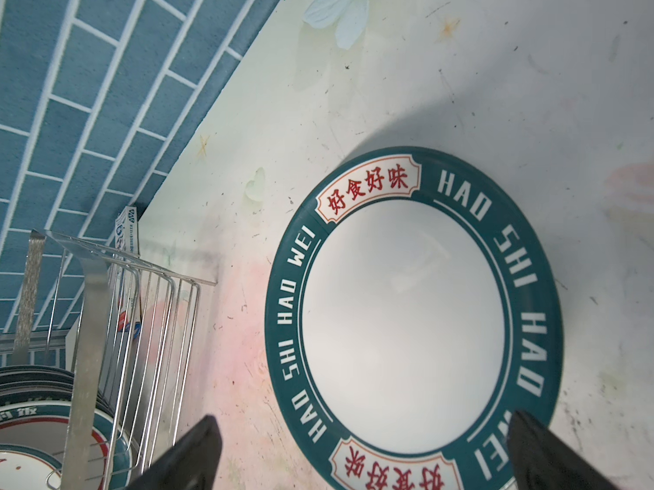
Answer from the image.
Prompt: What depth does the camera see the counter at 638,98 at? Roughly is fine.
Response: 12 cm

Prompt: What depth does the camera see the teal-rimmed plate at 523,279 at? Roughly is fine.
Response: 11 cm

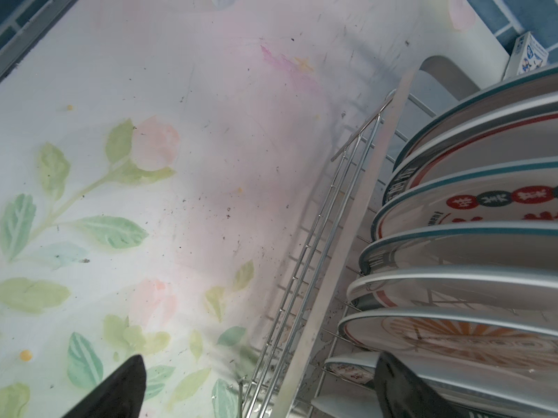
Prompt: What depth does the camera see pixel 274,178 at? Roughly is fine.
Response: 24 cm

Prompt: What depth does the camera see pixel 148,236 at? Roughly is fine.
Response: 20 cm

